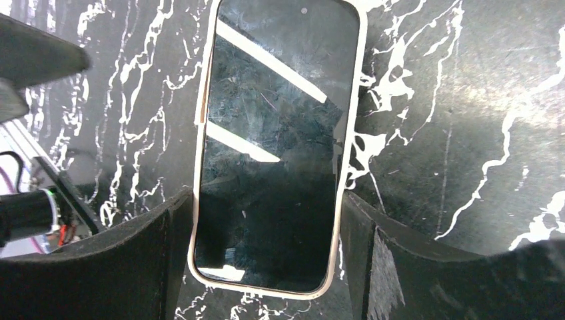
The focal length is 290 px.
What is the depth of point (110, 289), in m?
0.070
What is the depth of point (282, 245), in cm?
14.1
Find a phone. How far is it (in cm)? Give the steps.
Position in the image: (285, 47)
Edges: (198, 133), (349, 153)
Size in pixels = √((349 - 198)² + (153 - 133)²) = 152 px
Real size ≈ 7.4 cm
Depth = focal length · real size / size in pixels = 290 · 7.4 / 152 = 14.1 cm
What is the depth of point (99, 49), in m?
0.320
